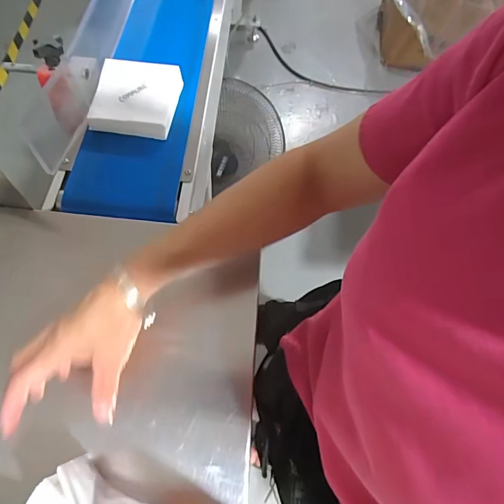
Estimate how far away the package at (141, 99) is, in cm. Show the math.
Endpoints: (95, 92), (178, 103)
Actual span ≈ 12.7 cm
Apparent span = √((178 - 95)² + (103 - 92)²) = 84 px
Focal length ≈ 380 px
Depth = focal length × actual span / apparent span = 380 × 12.7 / 84 = 57.5 cm
